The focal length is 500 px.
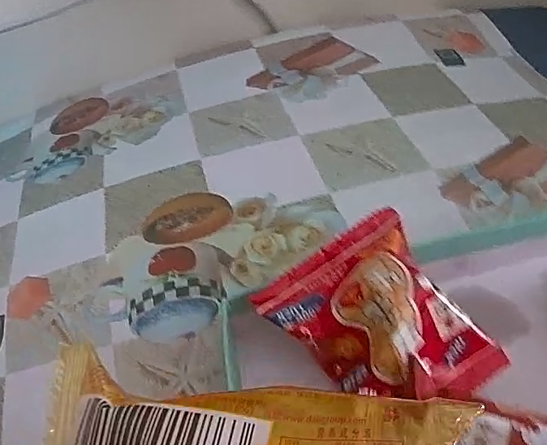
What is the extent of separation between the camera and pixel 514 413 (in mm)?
155

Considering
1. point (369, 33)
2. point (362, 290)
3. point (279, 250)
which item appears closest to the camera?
point (362, 290)

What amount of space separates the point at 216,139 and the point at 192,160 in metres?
0.03

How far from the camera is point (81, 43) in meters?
0.40

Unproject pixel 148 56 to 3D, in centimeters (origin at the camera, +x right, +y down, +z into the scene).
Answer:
(-10.7, -15.6, 43.0)

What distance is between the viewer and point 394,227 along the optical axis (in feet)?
0.70

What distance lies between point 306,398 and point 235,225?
187mm

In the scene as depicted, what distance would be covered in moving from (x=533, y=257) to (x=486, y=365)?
0.09 meters

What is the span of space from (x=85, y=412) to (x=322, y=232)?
0.19m

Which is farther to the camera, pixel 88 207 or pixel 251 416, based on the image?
pixel 88 207

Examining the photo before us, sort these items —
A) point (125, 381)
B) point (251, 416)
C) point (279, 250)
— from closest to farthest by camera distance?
point (251, 416), point (125, 381), point (279, 250)

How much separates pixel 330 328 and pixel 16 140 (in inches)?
13.40

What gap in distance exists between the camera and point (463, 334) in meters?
0.18

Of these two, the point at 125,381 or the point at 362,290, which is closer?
the point at 362,290

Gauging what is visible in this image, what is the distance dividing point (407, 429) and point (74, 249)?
0.25m

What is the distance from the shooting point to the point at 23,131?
0.41 m

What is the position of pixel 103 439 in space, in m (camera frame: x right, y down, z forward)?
(-0.037, 0.047, 0.098)

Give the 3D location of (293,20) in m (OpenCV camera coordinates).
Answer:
(0.022, -0.193, 0.446)

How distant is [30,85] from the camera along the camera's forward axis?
1.346ft

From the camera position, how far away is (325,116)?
34.7 centimetres

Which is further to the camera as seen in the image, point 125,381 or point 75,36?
point 75,36

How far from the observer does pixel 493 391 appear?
199mm

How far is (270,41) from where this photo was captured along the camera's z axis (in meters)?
0.42
